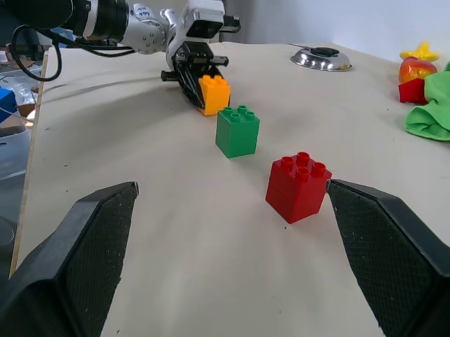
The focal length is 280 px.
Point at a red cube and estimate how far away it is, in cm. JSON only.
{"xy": [297, 185], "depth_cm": 19.0}
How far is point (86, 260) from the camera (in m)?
0.063
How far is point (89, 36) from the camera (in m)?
0.355
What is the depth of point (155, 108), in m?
0.362
